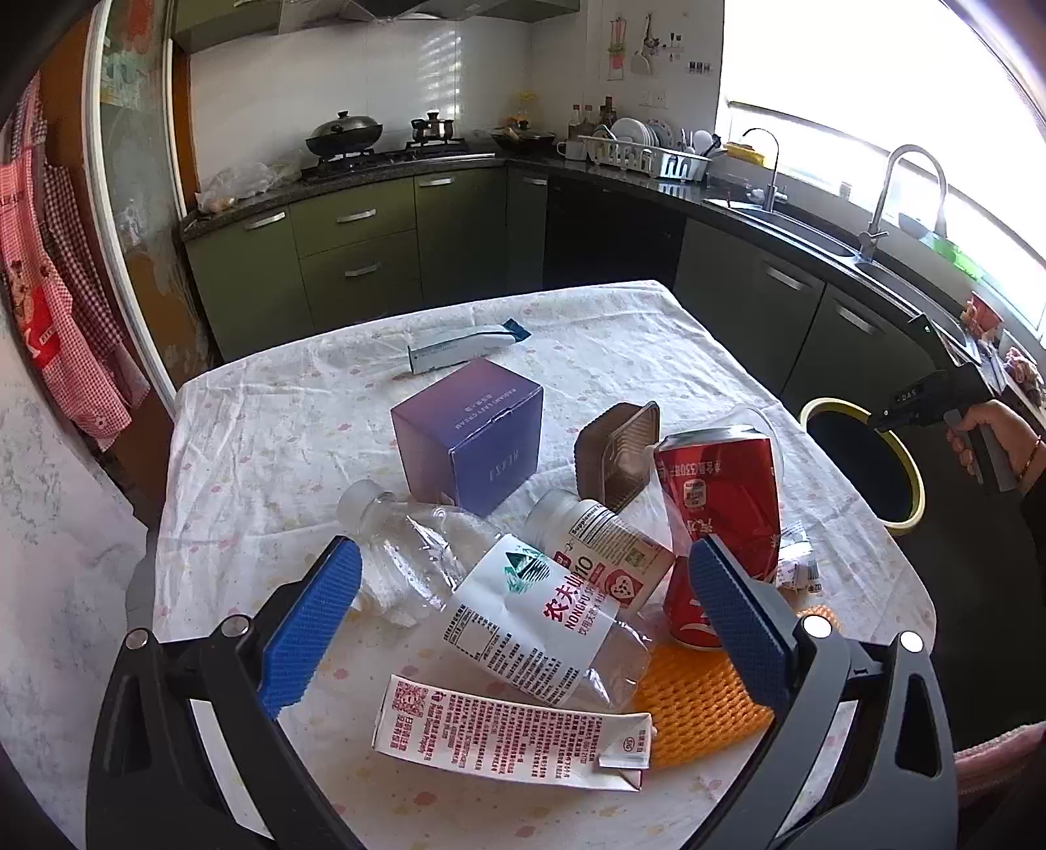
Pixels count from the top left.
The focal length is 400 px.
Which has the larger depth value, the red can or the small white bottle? That would be the small white bottle.
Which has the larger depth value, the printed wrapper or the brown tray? That would be the brown tray.
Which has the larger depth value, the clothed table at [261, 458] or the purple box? That would be the clothed table.
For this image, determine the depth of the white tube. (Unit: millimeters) The white tube sits about 374 millimeters away.
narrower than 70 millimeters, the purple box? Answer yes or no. No
